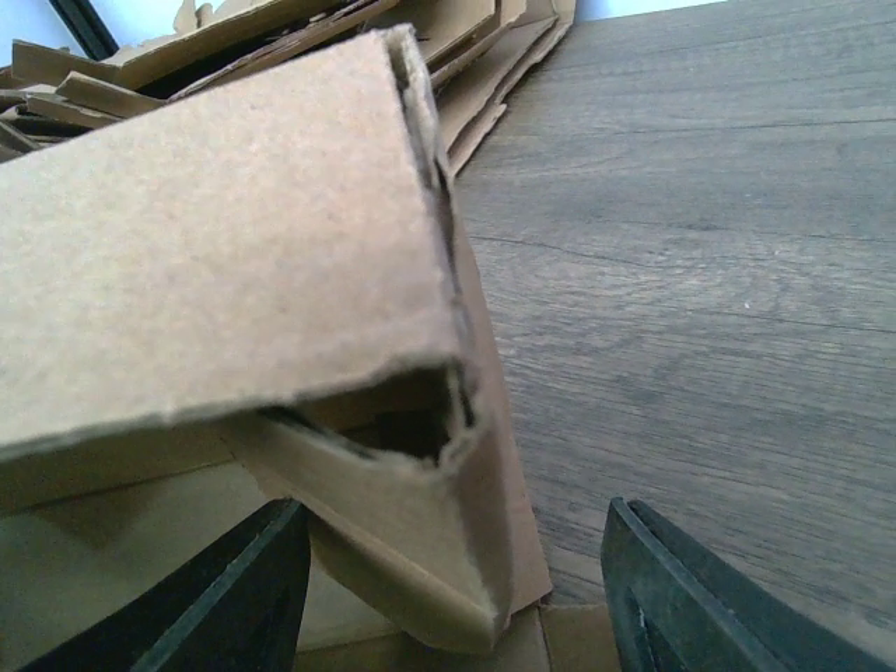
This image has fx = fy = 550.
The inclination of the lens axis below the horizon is 42 degrees.
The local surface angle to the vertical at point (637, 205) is 90 degrees.
